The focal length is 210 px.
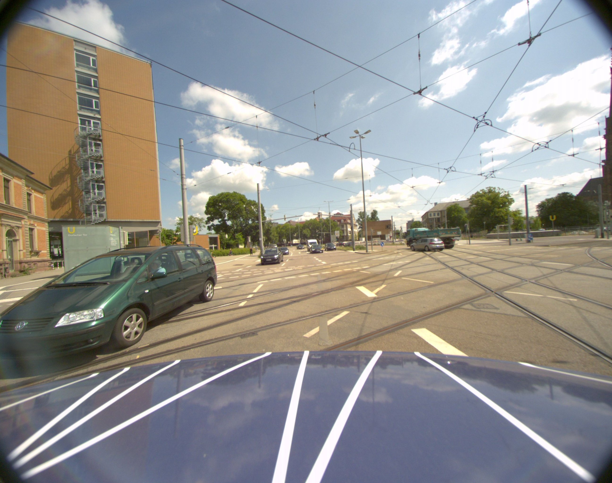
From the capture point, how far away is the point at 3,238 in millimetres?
19012

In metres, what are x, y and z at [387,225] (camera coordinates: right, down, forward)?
(26.09, -5.94, 69.61)

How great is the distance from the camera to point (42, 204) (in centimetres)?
2705

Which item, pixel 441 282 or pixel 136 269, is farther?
pixel 441 282

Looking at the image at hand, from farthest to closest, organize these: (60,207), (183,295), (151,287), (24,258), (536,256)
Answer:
(60,207)
(24,258)
(536,256)
(183,295)
(151,287)

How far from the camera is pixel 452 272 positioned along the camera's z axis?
10.4 meters

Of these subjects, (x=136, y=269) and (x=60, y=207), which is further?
(x=60, y=207)

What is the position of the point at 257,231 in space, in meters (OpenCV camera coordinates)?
(-15.43, -3.83, 66.63)

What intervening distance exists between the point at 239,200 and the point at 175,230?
87.6 ft

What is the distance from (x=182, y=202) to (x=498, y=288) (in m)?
18.9

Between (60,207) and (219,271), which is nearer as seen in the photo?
(219,271)

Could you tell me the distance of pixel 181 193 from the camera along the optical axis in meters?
16.2

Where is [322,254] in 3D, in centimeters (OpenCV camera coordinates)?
(258, 172, 3570)

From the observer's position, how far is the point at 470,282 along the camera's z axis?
26.3 feet

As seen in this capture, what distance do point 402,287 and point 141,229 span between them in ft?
155

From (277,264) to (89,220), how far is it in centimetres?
3684

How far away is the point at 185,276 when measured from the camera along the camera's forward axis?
5484mm

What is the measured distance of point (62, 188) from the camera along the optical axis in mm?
34420

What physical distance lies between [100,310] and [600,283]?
521 inches

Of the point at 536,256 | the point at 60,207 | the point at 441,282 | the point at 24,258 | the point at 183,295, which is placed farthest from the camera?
the point at 60,207

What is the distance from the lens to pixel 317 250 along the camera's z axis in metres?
34.9

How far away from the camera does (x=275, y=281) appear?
33.2 feet

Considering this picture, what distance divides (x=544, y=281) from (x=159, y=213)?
1987 inches
